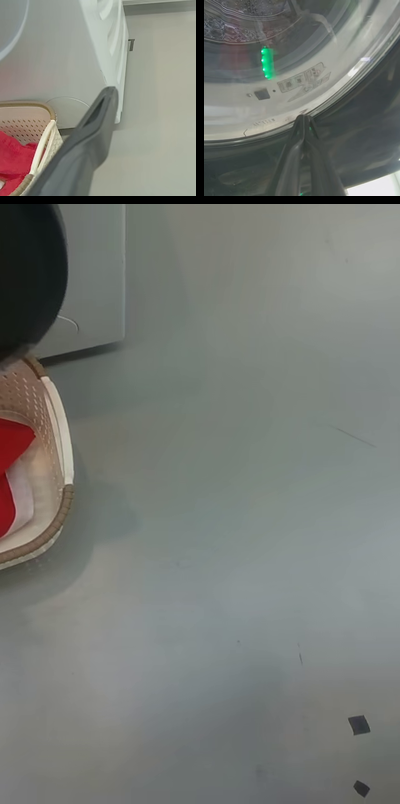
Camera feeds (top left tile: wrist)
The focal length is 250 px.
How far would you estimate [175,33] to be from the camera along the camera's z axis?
905 millimetres

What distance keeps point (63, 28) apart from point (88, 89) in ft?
0.461

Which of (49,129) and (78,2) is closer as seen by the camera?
(78,2)

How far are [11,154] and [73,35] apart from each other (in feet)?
0.870

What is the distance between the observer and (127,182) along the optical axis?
0.505m

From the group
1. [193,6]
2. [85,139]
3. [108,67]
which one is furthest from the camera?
[193,6]

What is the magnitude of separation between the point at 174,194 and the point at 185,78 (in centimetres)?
36.2

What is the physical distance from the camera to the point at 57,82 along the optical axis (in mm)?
512

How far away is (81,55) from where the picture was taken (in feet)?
1.513

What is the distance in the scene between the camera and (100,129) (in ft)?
0.282

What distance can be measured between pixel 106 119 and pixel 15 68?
43.8cm

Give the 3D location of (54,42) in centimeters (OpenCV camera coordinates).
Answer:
(-7.4, -9.7, 44.7)

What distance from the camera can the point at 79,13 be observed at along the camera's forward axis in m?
0.405

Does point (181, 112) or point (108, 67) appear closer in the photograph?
point (108, 67)

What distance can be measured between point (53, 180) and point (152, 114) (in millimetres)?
575

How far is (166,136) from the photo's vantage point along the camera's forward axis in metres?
0.561

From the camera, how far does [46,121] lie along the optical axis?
1.787 ft

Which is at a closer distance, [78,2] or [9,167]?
[78,2]

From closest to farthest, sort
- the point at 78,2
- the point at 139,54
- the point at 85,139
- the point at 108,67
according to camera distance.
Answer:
the point at 85,139 → the point at 78,2 → the point at 108,67 → the point at 139,54

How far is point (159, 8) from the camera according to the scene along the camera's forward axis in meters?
1.105

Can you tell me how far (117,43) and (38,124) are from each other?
29.0cm

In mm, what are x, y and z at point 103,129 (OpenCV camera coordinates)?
(2, 11, 90)

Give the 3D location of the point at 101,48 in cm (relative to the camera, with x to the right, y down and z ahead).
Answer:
(0.7, -9.8, 48.7)
